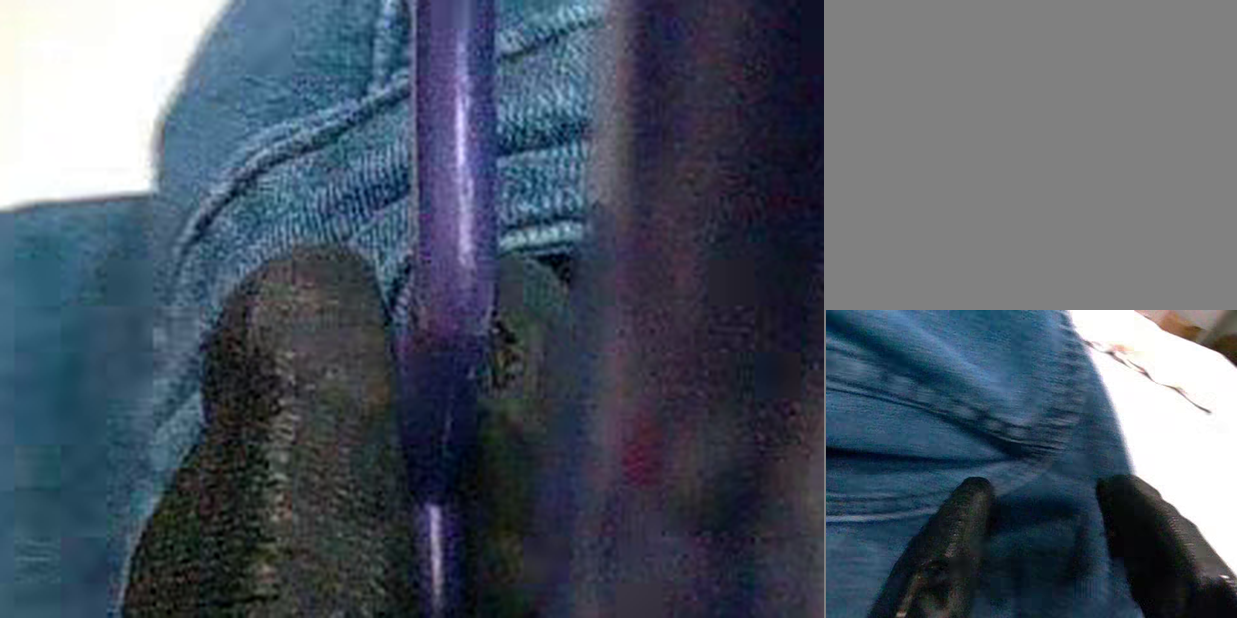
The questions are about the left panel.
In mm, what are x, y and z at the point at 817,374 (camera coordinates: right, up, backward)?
(21, -3, -64)

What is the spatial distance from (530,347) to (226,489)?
2.2cm

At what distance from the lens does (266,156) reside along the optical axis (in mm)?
144

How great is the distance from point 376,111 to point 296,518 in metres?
0.080

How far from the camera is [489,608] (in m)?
0.068

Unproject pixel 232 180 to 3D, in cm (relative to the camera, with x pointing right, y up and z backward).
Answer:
(-2.4, 1.6, -14.8)

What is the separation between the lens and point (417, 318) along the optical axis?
78mm

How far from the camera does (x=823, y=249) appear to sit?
62 millimetres

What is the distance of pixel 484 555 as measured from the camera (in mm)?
70

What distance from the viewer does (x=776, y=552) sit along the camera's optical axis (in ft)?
0.216

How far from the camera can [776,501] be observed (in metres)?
0.065

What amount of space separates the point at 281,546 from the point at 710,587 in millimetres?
23

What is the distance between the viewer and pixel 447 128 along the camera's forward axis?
0.252ft

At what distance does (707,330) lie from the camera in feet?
0.207

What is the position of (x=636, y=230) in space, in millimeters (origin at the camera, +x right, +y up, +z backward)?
(12, 4, -63)

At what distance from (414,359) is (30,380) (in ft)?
0.443

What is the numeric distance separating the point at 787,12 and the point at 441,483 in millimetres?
35

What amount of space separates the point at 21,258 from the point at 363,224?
0.101 metres
